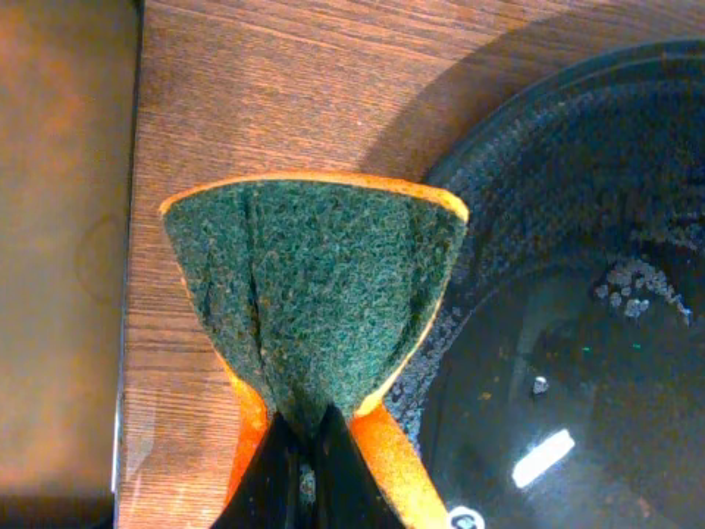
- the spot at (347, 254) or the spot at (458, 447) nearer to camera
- the spot at (347, 254)
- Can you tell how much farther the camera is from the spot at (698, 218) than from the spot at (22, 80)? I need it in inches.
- 3.4 inches
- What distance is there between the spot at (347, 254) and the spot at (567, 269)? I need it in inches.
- 8.3 inches
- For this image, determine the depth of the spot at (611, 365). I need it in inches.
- 11.1 inches
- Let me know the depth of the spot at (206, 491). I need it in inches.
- 9.5 inches
